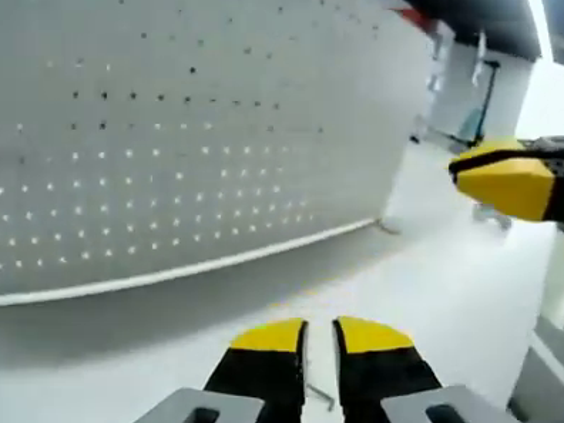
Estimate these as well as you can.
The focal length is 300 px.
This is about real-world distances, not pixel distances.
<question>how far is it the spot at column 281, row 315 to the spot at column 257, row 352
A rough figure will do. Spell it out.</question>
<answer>two hundred forty-eight millimetres</answer>
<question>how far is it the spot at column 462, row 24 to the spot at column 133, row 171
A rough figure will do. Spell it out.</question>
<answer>five thousand three hundred thirty-four millimetres</answer>
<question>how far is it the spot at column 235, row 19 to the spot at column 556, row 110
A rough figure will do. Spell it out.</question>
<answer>five thousand four hundred thirty-nine millimetres</answer>
